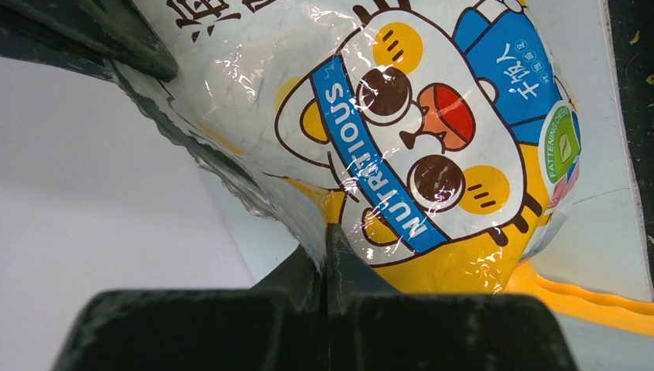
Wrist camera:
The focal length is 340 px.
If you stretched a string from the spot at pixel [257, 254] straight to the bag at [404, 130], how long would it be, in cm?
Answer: About 63.0 cm.
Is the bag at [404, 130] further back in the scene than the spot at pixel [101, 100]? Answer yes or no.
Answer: no
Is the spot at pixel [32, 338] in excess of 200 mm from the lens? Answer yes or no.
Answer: yes
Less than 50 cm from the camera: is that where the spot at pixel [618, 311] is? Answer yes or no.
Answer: yes
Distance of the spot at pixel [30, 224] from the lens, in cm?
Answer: Around 55.0 cm.
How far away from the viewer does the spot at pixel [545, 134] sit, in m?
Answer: Close to 0.154 m.
